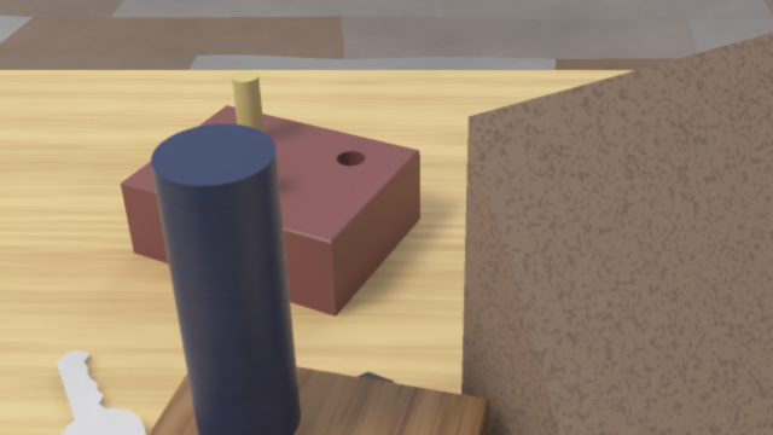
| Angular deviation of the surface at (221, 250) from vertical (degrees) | 0 |
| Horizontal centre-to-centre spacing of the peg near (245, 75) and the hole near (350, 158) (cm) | 3 |
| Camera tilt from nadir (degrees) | 56 |
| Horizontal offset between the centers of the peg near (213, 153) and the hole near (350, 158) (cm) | 11 |
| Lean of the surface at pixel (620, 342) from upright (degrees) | 35 |
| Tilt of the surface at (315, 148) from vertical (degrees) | 90 |
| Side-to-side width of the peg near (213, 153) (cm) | 2 |
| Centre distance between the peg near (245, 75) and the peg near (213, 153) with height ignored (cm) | 12 |
